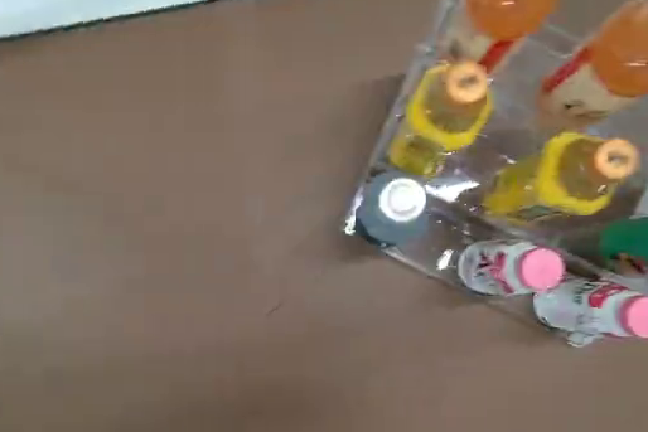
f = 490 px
Determine whether the orange cap at <467, 77> is narrower than 0.07 meters. Answer: yes
How far away does the orange cap at <467, 77> sit from the point where this was shot? [meters] Use a full sentence. Answer: In this image, the depth of the orange cap at <467, 77> is roughly 0.338 meters.
